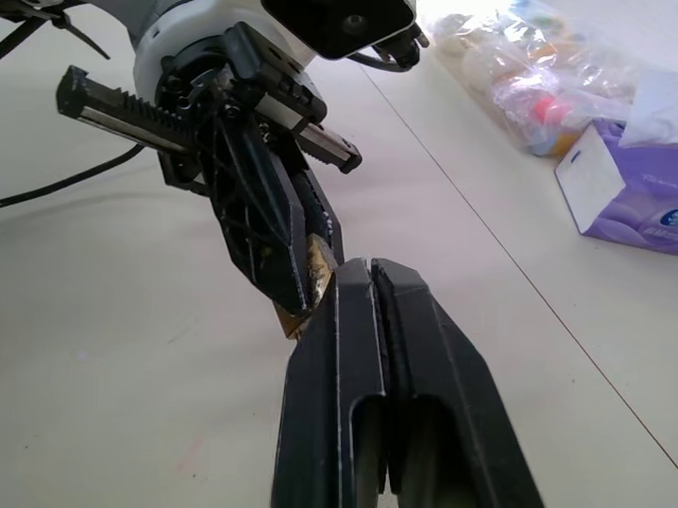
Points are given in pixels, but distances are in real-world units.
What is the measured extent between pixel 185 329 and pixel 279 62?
0.150 meters

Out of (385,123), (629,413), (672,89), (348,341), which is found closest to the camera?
(348,341)

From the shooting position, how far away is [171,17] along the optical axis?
0.139m

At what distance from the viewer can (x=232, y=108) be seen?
12.9 centimetres

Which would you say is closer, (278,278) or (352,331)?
(352,331)

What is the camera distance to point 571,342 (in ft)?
0.849

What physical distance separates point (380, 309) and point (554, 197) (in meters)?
0.343

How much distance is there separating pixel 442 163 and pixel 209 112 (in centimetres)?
27.3

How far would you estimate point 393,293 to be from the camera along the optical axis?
0.245ft

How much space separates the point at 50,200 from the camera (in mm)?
264

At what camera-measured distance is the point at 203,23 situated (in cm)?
13.7

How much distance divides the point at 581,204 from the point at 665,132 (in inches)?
2.91

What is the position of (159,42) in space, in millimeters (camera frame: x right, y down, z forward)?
(-58, -71, 139)

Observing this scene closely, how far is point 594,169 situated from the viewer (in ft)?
1.074

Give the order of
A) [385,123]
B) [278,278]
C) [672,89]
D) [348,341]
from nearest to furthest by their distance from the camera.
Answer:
[348,341] → [278,278] → [672,89] → [385,123]

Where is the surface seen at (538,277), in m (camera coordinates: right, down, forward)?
(0.145, 0.017, 0.293)

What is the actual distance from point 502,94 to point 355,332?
395 millimetres

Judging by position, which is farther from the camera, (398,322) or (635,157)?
(635,157)

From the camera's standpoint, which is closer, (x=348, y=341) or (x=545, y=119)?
(x=348, y=341)

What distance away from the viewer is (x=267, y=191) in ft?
0.383

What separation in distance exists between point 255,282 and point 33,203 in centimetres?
22.6

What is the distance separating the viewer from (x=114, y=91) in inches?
4.75

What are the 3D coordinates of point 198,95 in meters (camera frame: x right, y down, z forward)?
(-0.044, -0.051, 0.134)
